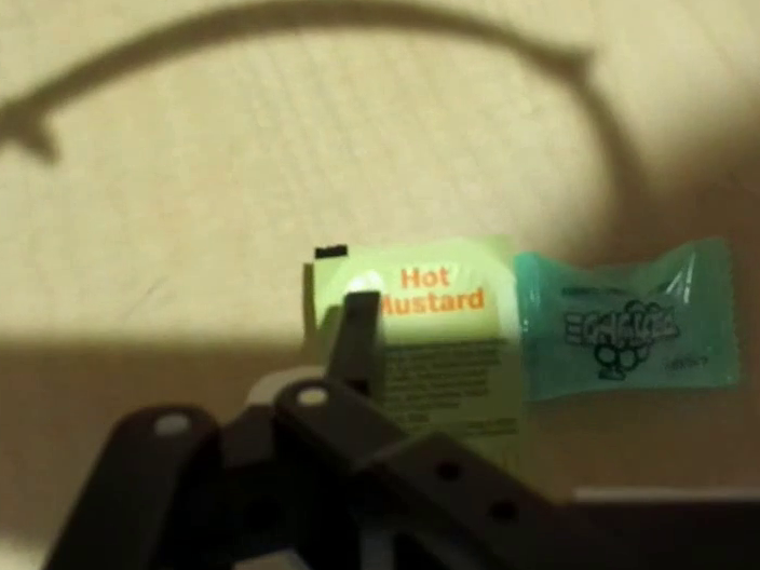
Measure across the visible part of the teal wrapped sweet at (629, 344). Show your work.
Actual size ≈ 3.0 cm
Edge pixels: (623, 266), (633, 389)
Apparent size = √((633 - 623)² + (389 - 266)²) = 123 px
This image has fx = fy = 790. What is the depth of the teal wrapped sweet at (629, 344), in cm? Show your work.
Depth = focal length · actual size / apparent size = 790 · 3.0 / 123 = 19.3 cm
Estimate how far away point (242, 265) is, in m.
0.201
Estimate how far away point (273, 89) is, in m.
0.213
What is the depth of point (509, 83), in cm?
21.7
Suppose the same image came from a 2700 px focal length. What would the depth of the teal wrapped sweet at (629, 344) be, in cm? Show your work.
Depth = focal length · actual size / apparent size = 2700 · 3.0 / 123 = 65.9 cm
